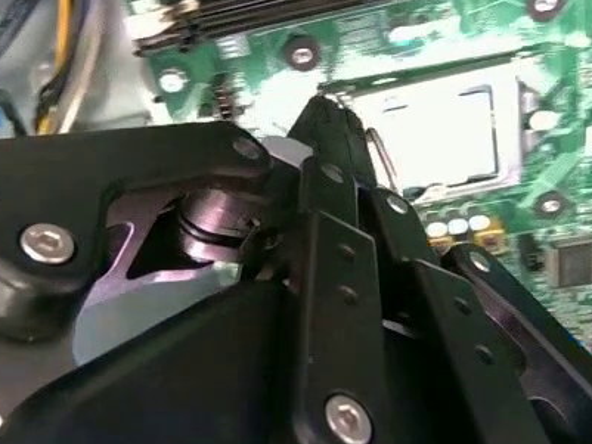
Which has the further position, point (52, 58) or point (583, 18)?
point (52, 58)

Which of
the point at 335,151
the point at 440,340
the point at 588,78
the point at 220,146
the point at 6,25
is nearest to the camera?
the point at 440,340

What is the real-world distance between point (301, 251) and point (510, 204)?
0.15 m

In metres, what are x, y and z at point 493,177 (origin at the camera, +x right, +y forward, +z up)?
(0.069, 0.204, 0.016)

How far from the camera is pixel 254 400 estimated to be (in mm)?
71

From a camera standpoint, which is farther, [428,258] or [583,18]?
[583,18]

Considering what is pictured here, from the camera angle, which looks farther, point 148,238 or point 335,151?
point 335,151

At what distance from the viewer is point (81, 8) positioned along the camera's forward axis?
16.9 centimetres

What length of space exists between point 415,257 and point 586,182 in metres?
0.13

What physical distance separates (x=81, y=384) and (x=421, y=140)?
0.15m

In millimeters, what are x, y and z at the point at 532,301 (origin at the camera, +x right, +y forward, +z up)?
(47, 118, -16)

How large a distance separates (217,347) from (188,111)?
0.14m

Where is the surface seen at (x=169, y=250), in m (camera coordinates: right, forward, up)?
(-0.024, 0.111, -0.005)

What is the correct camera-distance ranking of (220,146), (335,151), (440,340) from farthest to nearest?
(335,151) → (220,146) → (440,340)

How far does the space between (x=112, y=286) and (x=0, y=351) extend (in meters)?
0.03

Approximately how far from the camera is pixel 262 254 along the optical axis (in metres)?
0.11

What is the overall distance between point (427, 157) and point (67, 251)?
0.485ft

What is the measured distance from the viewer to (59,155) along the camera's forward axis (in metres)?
0.09

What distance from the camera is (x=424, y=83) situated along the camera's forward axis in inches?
7.26

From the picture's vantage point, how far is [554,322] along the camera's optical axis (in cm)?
11.4

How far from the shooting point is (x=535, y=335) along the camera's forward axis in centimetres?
10.7

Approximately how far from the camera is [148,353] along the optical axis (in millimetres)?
70

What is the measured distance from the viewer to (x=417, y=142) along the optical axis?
195 mm
